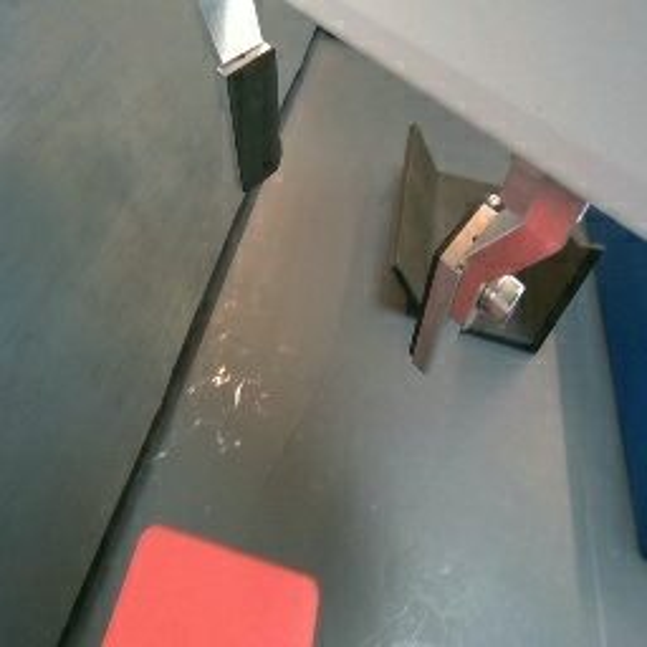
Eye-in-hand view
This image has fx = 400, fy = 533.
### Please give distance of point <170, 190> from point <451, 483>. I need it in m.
Looks like 0.224 m.

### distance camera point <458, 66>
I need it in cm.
7.1 cm.

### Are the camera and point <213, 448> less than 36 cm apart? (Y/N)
Y.

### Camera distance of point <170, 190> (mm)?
Approximately 263 mm.

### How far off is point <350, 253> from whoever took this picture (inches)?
11.8 in from the camera.

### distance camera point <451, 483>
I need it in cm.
22.4 cm from the camera.

